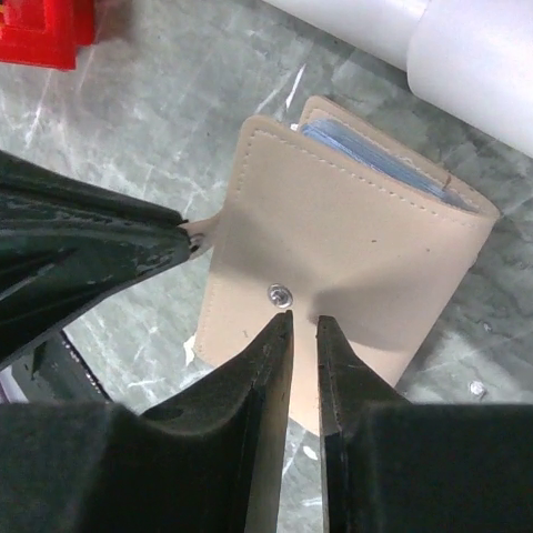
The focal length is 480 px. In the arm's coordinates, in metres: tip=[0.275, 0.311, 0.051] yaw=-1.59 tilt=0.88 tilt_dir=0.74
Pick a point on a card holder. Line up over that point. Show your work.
Card holder: at (347, 244)
Spot straight below the gripper: (372, 293)
Error right in the picture ≈ 0.013 m (as if seen from straight overhead; perspective puts the point's pixel left of the landing spot)
Error up in the picture ≈ 0.027 m
Picture right, in the arm's axes = (cos(yaw), sin(yaw)) = (cos(-1.59), sin(-1.59)) = (-0.019, -1.000)
Picture up, in the arm's axes = (-sin(yaw), cos(yaw)) = (1.000, -0.019)
Move = error right × picture right + error up × picture up = 0.013 × (-0.019, -1.000) + 0.027 × (1.000, -0.019) = (0.027, -0.014) m
New position = tip + move = (0.275, 0.311) + (0.027, -0.014) = (0.302, 0.297) m
Length of the move = √(0.027² + (-0.014)²) = 0.030 m
Already lined up (within 0.02 m)? 0.030 ≥ 0.02, so no
